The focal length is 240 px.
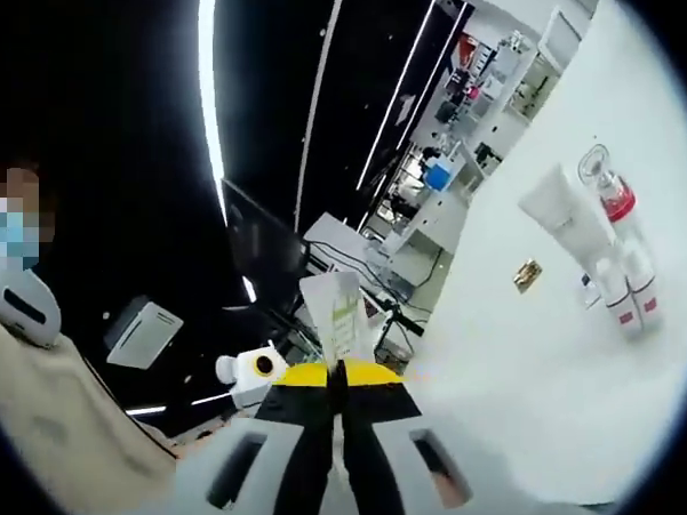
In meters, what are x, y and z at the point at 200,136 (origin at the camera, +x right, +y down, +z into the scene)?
(-1.168, -0.993, 1.537)

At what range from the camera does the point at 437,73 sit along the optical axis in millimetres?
4007

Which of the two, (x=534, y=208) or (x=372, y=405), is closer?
(x=372, y=405)

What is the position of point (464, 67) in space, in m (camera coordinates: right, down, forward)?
(2.387, -3.659, 3.123)

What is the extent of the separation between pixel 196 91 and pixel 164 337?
2.741 m

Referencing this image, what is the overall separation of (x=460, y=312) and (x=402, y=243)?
3.102 meters

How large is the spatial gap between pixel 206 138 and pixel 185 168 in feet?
1.386

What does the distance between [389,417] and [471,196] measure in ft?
9.548

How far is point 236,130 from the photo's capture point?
2.013m

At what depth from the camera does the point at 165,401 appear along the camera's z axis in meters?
3.168

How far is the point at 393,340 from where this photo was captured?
2.192m

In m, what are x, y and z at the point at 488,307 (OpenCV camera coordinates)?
(0.323, 0.113, 0.458)

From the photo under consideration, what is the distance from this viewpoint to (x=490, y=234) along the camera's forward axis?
26.31 inches

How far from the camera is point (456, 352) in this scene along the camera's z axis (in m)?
0.468

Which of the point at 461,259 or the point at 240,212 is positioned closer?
the point at 240,212

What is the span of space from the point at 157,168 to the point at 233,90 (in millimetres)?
968

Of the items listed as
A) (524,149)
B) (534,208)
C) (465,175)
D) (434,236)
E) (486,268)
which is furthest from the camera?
(434,236)

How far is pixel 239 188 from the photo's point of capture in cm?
64.4

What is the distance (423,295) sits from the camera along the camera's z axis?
349.9 centimetres

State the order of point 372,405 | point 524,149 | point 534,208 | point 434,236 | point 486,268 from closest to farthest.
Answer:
point 372,405 < point 534,208 < point 486,268 < point 524,149 < point 434,236

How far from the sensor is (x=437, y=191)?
115.83 inches

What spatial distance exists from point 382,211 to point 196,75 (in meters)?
4.845

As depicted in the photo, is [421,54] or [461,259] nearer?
[461,259]
